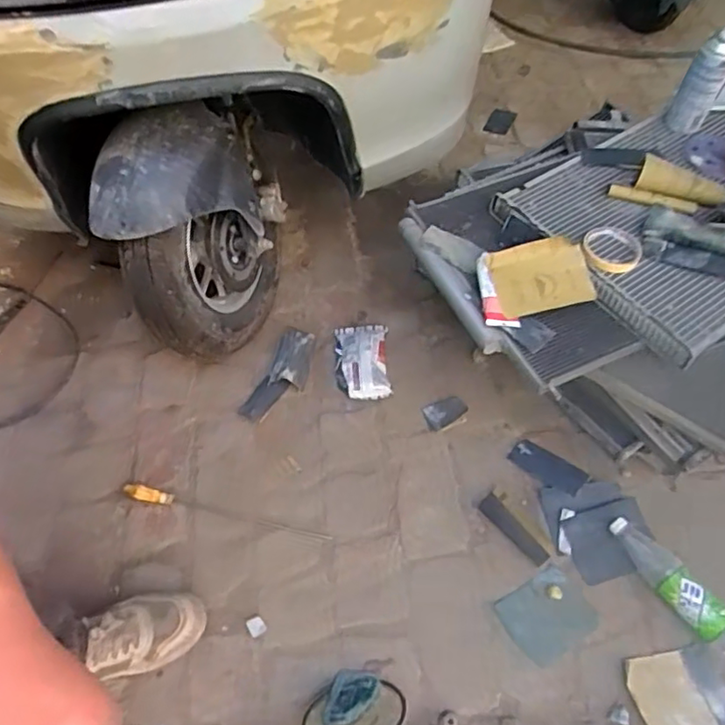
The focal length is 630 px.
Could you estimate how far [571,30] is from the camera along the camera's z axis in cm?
181.6

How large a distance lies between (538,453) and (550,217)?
16.02 inches

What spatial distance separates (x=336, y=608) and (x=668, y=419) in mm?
577

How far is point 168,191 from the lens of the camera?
0.96 metres

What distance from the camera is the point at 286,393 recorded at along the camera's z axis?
1224mm

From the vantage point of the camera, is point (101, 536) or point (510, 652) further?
point (101, 536)

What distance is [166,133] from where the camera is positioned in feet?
3.16

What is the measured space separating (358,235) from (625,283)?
0.70 metres

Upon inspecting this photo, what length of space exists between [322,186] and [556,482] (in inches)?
35.06

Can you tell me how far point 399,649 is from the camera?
94.9 cm

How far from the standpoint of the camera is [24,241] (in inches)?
60.60

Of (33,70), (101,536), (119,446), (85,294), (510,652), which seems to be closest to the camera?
(33,70)

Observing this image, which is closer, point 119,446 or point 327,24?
point 327,24

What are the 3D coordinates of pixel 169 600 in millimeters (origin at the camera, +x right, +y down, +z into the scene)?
(-292, 359, 952)

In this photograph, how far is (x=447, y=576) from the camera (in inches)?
39.95

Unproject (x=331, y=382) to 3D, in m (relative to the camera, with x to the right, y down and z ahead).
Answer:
(-0.061, 0.039, 1.233)

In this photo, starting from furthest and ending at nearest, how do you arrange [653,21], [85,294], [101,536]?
[653,21] > [85,294] > [101,536]

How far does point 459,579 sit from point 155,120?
0.86 metres

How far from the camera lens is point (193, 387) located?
1.26 m

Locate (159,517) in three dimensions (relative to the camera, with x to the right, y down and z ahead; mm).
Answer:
(-353, 269, 1096)

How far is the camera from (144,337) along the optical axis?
1.32m

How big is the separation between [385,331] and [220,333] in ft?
1.07

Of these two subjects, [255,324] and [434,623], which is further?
[255,324]
